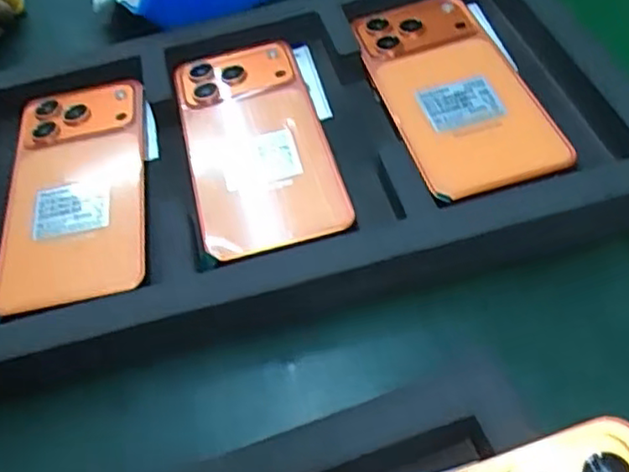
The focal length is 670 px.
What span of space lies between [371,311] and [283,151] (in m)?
0.105

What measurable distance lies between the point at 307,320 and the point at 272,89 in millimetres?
158

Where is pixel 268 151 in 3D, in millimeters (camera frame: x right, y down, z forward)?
(-25, -46, 367)

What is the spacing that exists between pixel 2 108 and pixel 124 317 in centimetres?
20.1

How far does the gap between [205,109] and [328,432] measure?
218mm

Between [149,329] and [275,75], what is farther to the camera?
[275,75]

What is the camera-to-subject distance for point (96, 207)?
1.151ft

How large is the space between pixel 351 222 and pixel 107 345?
0.414ft

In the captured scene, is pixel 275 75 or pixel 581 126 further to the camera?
pixel 581 126

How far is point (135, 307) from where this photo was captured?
29.6cm

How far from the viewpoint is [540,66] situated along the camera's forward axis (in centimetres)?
45.4

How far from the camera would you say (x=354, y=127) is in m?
0.385

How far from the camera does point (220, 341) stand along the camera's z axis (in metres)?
0.306

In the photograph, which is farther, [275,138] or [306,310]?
[275,138]

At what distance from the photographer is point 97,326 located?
294mm

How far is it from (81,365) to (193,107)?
168 mm

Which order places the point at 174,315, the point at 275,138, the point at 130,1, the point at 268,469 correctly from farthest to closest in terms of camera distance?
the point at 130,1 > the point at 275,138 > the point at 174,315 > the point at 268,469

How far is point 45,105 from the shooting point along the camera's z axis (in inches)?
15.84

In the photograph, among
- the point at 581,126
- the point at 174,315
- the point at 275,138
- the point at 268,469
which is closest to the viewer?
the point at 268,469

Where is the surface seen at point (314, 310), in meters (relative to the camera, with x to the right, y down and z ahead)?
(0.000, 0.034, 0.309)

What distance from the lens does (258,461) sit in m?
0.245

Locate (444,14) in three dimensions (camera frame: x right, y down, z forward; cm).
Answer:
(8.1, -13.9, 42.2)

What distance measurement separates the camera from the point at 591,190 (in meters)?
0.304
